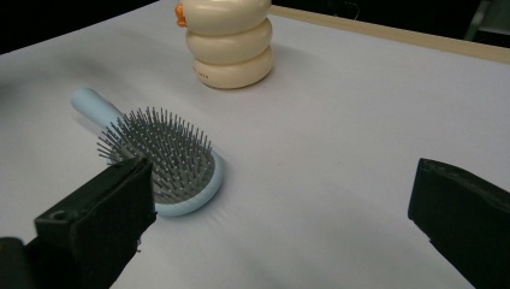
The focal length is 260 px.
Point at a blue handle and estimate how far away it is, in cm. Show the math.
Position in the image: (89, 104)
Endpoints: (88, 118), (103, 98)
Span in pixels = √((103 - 88)² + (118 - 98)²) = 25 px
Physical span ≈ 2.8 cm
Depth = focal length · physical span / span in pixels = 260 · 2.8 / 25 = 29.1 cm
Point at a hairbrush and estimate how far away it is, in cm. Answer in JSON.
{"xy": [150, 134], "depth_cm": 21.7}
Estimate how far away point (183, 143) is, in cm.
20.9
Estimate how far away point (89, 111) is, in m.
0.277
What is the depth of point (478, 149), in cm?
21.6
